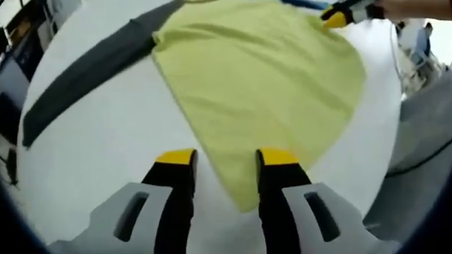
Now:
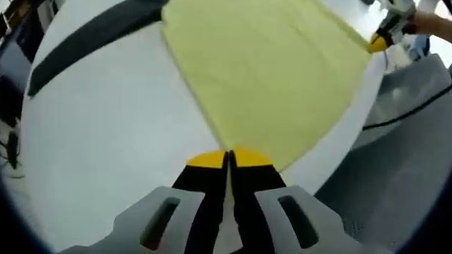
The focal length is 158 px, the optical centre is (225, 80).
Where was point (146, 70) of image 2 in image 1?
[140, 143]
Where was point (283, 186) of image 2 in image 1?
on the gripper
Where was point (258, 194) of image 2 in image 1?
on the gripper
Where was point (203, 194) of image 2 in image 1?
on the gripper
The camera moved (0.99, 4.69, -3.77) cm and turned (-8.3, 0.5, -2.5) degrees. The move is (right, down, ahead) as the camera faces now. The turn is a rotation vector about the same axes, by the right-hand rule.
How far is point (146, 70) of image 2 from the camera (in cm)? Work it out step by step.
Match in image 1: (140, 143)
Lens distortion: too large to triangulate
Estimated depth ≈ 16.4 cm
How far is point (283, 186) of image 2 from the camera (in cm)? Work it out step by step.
Match in image 1: it moves with the camera, so can't triangulate
Estimated depth ≈ 6.1 cm
